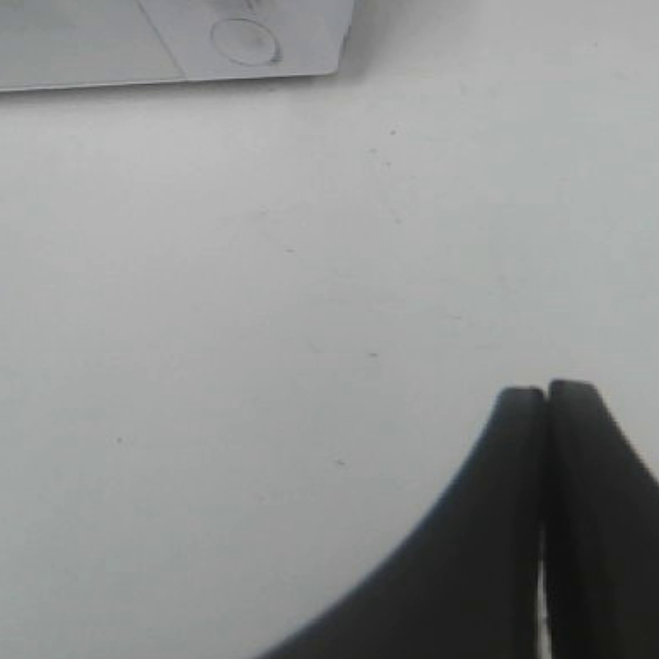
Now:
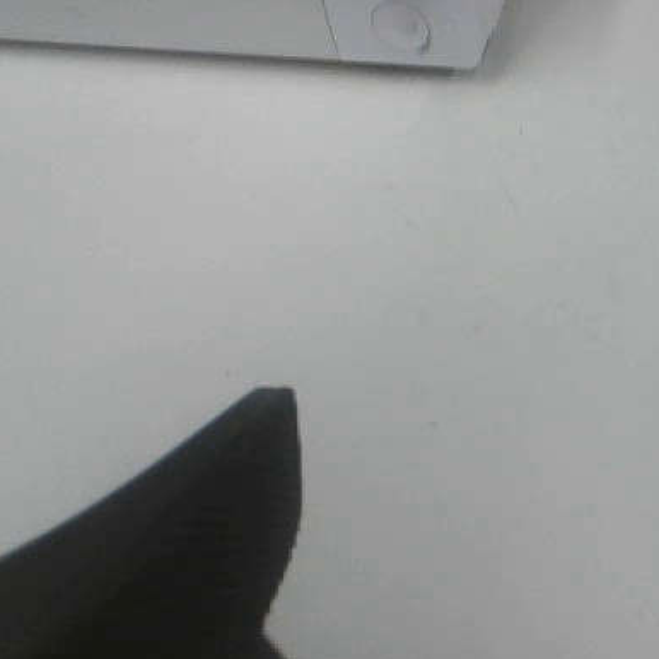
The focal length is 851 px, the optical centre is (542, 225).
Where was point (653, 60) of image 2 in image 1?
[519, 35]
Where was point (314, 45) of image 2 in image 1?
[157, 71]
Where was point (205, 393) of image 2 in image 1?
[99, 473]
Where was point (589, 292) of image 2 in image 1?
[481, 301]
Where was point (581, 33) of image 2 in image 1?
[442, 13]
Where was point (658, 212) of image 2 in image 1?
[540, 204]
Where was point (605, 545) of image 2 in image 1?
hidden
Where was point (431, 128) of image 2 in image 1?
[298, 144]
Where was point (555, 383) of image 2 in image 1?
[456, 404]
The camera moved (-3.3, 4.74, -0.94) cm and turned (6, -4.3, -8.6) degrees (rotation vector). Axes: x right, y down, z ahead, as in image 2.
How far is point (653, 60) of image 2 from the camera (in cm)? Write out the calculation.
Same point in image 1: (519, 35)
Lens distortion: small
With the camera's turn undone = (519, 35) rotated by (-6, 4.3, 8.6) degrees = (604, 130)
Shift in y = 130 - 60 = 70 px
Pixels from centre = 130 - 225 = -95 px
Depth = (focal length * move down - pixels from centre * move ahead) / shift = (851 * 4.74 - (-95) * (-0.94)) / 70 = (4033.74 - 89.3) / 70 = 3944.44 / 70 = 56.3 cm
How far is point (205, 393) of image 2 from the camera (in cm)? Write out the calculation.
Same point in image 1: (99, 473)
Lens distortion: small
With the camera's turn undone = (99, 473) rotated by (-6, 4.3, 8.6) degrees = (127, 496)
Shift in y = 496 - 393 = 103 px
Pixels from centre = 496 - 225 = 271 px
Depth = (focal length * move down - pixels from centre * move ahead) / shift = (851 * 4.74 - 271 * (-0.94)) / 103 = (4033.74 - (-254.74)) / 103 = 4288.48 / 103 = 41.6 cm
